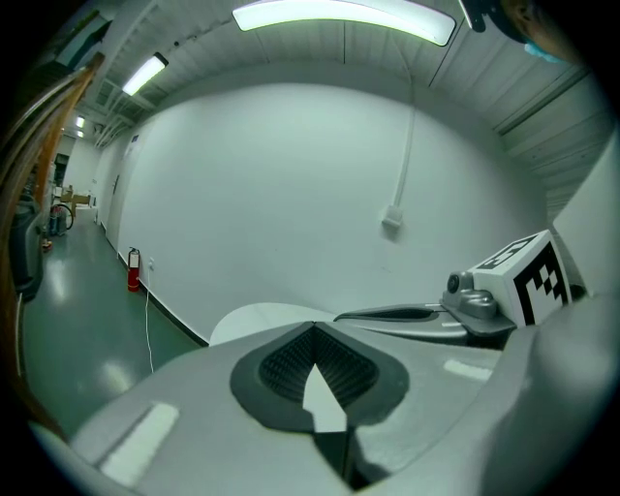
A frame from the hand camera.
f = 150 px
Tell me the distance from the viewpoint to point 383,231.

695 mm

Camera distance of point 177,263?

896 mm

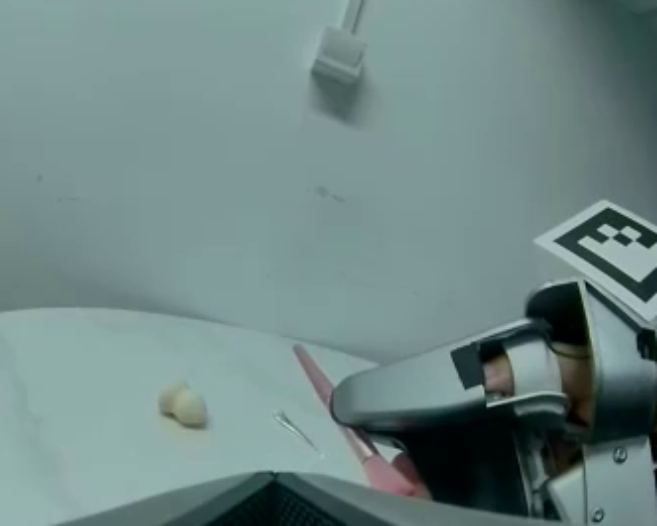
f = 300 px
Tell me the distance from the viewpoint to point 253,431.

297 mm

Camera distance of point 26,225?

431 mm

